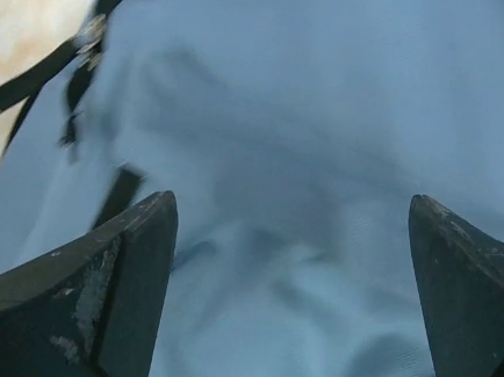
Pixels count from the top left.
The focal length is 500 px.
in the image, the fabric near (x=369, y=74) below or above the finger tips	above
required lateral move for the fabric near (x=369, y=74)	right
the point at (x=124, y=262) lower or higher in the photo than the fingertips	lower
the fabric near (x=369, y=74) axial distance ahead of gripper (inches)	3.6
